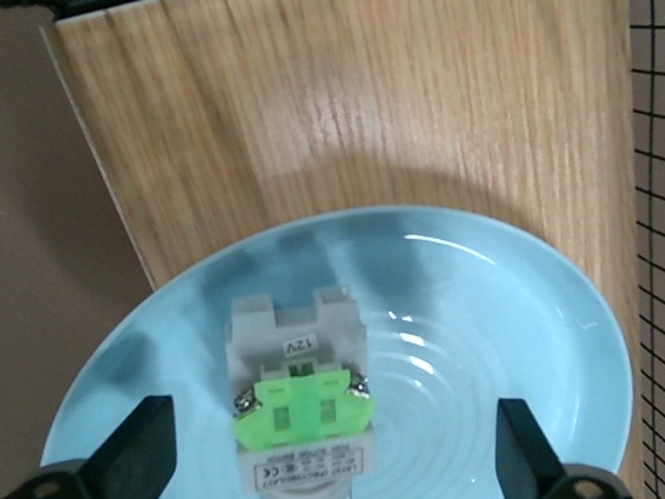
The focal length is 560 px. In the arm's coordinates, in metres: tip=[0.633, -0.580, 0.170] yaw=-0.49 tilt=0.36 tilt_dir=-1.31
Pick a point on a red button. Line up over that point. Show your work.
Red button: at (299, 422)
Going straight down, the gripper lands at: (335, 430)
Offset right in the picture: about -0.012 m
Offset up in the picture: about 0.016 m
Picture right, in the arm's axes = (cos(yaw), sin(yaw)) = (cos(-0.49), sin(-0.49)) = (0.882, -0.471)
Picture up, in the arm's axes = (-sin(yaw), cos(yaw)) = (0.471, 0.882)
Move = offset right * picture right + offset up * picture up = -0.012 * (0.882, -0.471) + 0.016 * (0.471, 0.882) = (-0.003, 0.020) m
Target = tip + move = (0.633, -0.580) + (-0.003, 0.020) = (0.630, -0.560) m
Length of the move = sqrt((-0.003)^2 + 0.020^2) = 0.02022 m
Already lined up (within 0.02 m)? 0.02022 >= 0.02, so no
